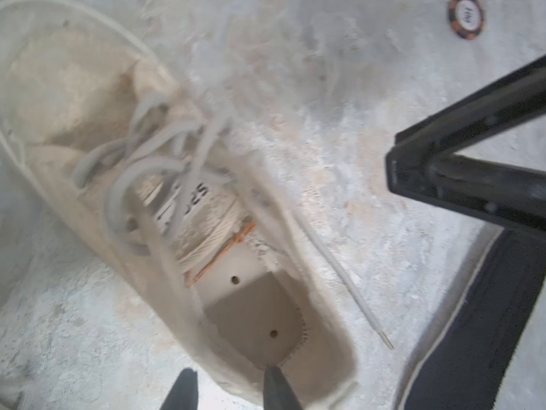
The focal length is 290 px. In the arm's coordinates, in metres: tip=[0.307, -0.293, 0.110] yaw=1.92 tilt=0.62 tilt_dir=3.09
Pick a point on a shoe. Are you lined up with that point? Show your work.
Shoe: at (448, 397)
Where the gripper would land, going straight down: (192, 310)
Error right in the picture ≈ 0.199 m
Error up in the picture ≈ -0.073 m
Picture right, in the arm's axes = (cos(yaw), sin(yaw)) = (cos(1.92), sin(1.92)) = (-0.342, 0.940)
Picture up, in the arm's axes = (-sin(yaw), cos(yaw)) = (-0.940, -0.342)
Move = error right × picture right + error up × picture up = 0.199 × (-0.342, 0.940) + (-0.073) × (-0.940, -0.342) = (0.001, 0.212) m
New position = tip + move = (0.307, -0.293) + (0.001, 0.212) = (0.308, -0.081) m
Distance to move = √(0.001² + 0.212²) = 0.212 m
Lined up (within 0.02 m)? 0.212 ≥ 0.02, so no
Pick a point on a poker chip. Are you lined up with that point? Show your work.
Poker chip: at (465, 15)
Where the gripper would land, going straight down: (192, 310)
Error right in the picture ≈ 0.239 m
Error up in the picture ≈ 0.228 m
Picture right, in the arm's axes = (cos(yaw), sin(yaw)) = (cos(1.92), sin(1.92)) = (-0.342, 0.940)
Picture up, in the arm's axes = (-sin(yaw), cos(yaw)) = (-0.940, -0.342)
Move = error right × picture right + error up × picture up = 0.239 × (-0.342, 0.940) + 0.228 × (-0.940, -0.342) = (-0.296, 0.147) m
New position = tip + move = (0.307, -0.293) + (-0.296, 0.147) = (0.011, -0.146) m
Distance to move = √((-0.296)² + 0.147²) = 0.330 m
Lined up (within 0.02 m)? 0.330 ≥ 0.02, so no
